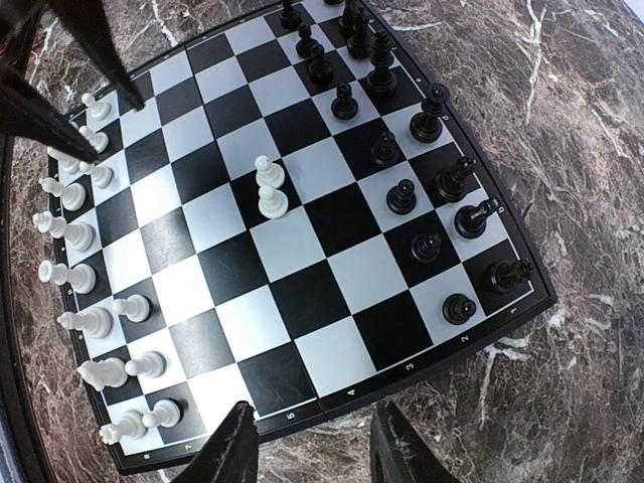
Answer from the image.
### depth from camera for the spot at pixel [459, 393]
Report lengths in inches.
6.6 inches

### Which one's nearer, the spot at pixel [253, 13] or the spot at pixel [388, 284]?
the spot at pixel [388, 284]

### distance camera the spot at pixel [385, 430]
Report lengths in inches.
3.1 inches

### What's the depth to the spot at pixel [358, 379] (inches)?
6.4 inches

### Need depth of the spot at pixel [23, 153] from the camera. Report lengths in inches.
9.8 inches

